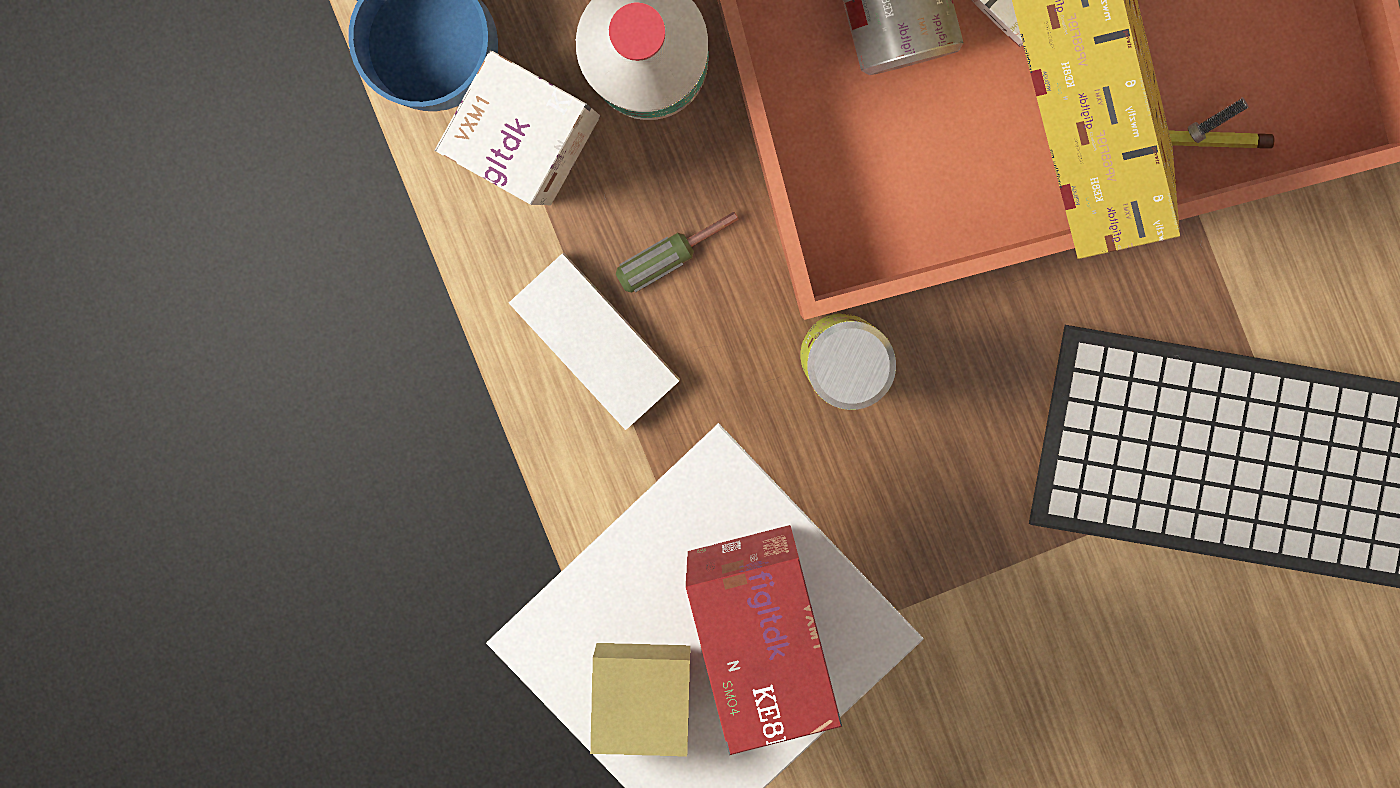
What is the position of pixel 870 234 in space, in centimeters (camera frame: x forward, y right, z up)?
(181.4, 10.9, 10.2)

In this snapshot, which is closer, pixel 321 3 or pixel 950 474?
pixel 950 474

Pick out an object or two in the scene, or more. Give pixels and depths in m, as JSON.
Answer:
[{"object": "box", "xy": [760, 640], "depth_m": 1.493}, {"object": "screwdriver", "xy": [664, 257], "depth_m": 1.799}]

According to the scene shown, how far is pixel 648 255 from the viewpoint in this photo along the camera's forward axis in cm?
180.0

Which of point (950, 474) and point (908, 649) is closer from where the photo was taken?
point (908, 649)

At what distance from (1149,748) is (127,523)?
4.182ft

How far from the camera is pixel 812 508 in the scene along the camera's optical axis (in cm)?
182.9

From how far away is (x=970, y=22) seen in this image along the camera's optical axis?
1.805m

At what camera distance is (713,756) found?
1.657 meters

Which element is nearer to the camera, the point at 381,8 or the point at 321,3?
the point at 381,8

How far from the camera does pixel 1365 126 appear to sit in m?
1.809

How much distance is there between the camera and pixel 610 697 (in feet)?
5.246

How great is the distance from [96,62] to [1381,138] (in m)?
1.398

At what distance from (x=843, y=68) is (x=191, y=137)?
1.115 meters

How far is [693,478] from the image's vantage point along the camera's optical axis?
164.6 cm

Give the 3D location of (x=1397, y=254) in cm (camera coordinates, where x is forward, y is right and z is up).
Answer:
(181.8, 44.7, 8.9)

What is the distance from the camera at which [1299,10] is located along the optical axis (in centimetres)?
180.4

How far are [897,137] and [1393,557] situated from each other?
416 mm
